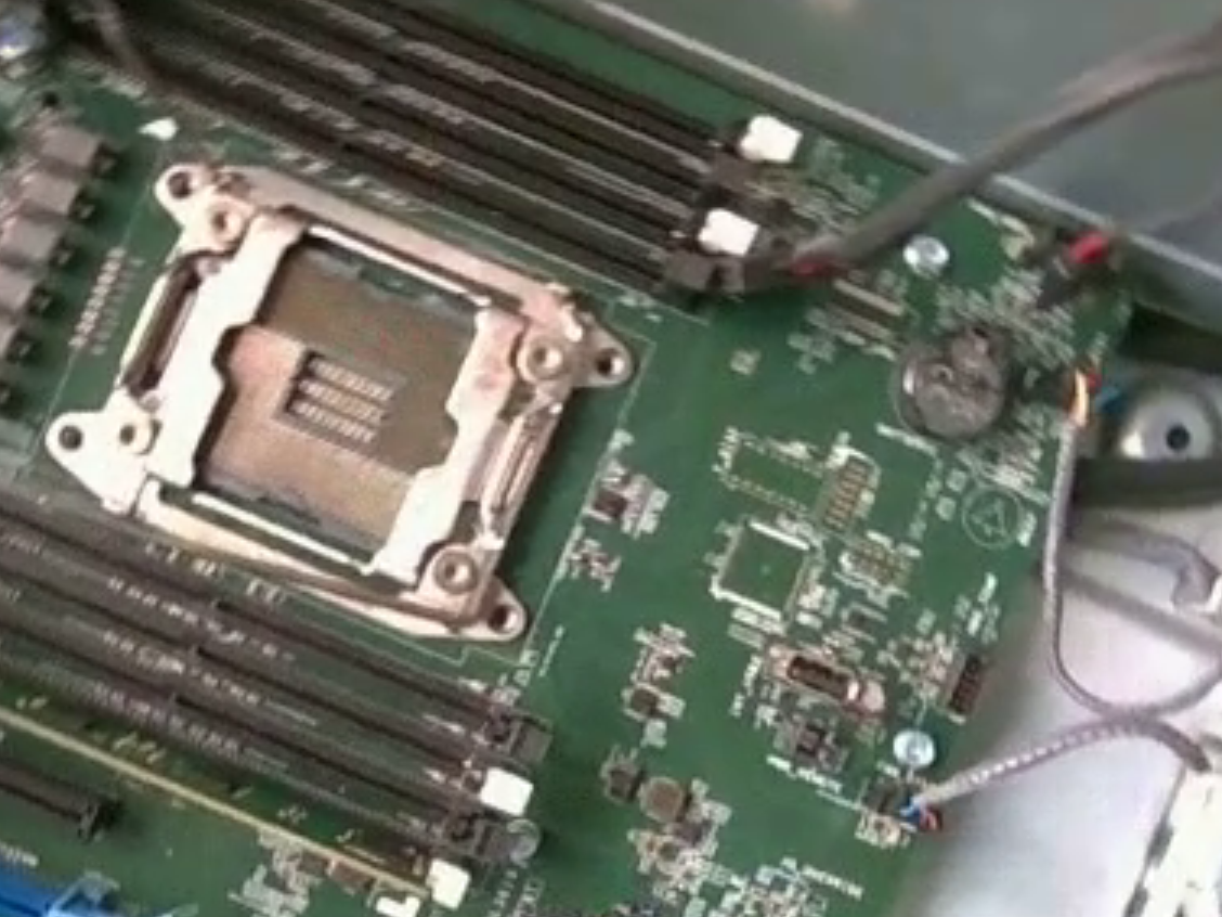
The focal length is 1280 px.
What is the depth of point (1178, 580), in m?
0.28
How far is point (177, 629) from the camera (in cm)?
25.5
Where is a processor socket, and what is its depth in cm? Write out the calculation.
Pixel: (329, 411)
Edges: (141, 320), (532, 480)
Span in the image = √((532 − 141)² + (480 − 320)²) = 422 px
True span ≈ 8.4 cm
Depth = focal length × true span ÷ span in the image = 1280 × 8.4 ÷ 422 = 25.5 cm
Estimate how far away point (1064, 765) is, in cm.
27.5
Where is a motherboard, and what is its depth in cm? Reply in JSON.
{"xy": [193, 505], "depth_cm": 25.8}
